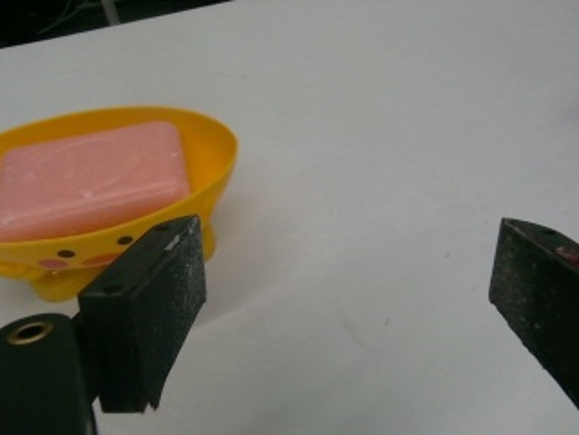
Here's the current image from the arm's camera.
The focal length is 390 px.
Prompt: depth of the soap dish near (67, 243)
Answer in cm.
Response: Measured from the camera, the soap dish near (67, 243) is 14.5 cm away.

